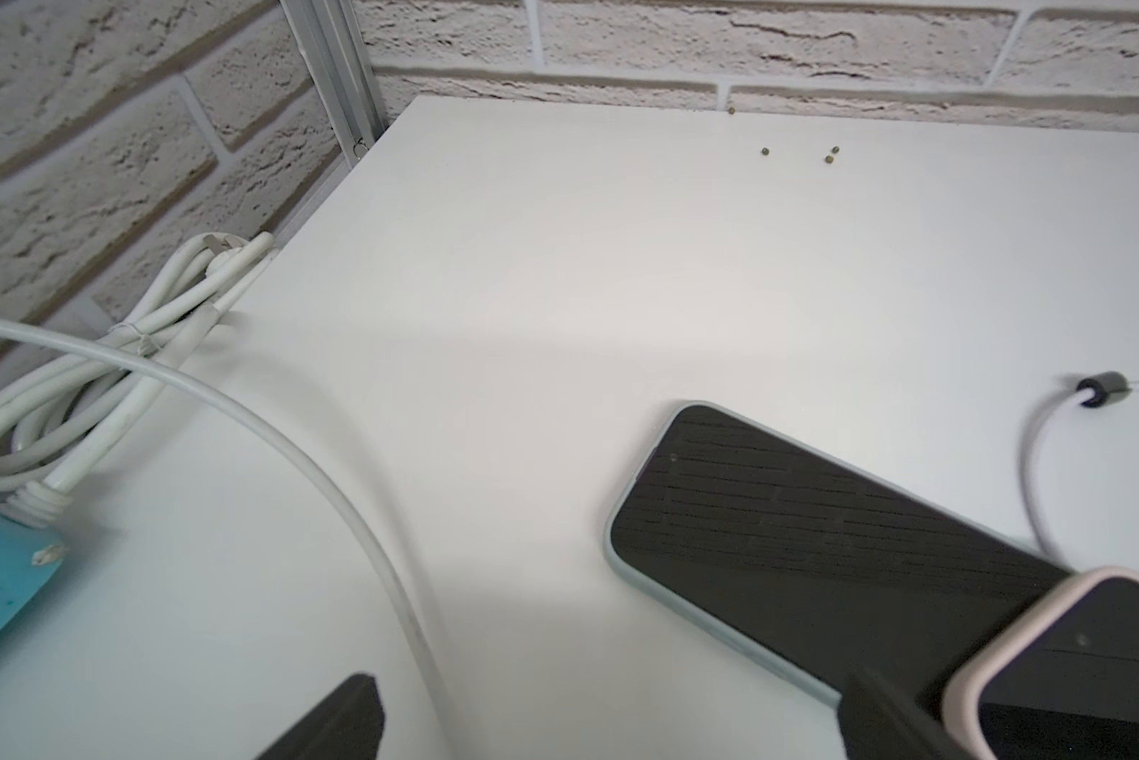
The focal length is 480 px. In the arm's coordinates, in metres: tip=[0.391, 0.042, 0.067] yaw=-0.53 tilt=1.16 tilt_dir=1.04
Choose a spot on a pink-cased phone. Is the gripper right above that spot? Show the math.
Pink-cased phone: at (963, 691)
Spot straight below the gripper: (619, 730)
Offset right in the picture ≈ 0.095 m
Offset up in the picture ≈ 0.007 m
Picture right, in the arm's axes = (cos(yaw), sin(yaw)) = (cos(-0.53), sin(-0.53)) = (0.863, -0.506)
Picture up, in the arm's axes = (-sin(yaw), cos(yaw)) = (0.506, 0.863)
Move = offset right × picture right + offset up × picture up = 0.095 × (0.863, -0.506) + 0.007 × (0.506, 0.863) = (0.086, -0.042) m
Goal = tip + move = (0.391, 0.042) + (0.086, -0.042) = (0.477, 0.000) m
Length of the move = √(0.086² + (-0.042)²) = 0.096 m
Lined up (within 0.02 m)? 0.096 ≥ 0.02, so no
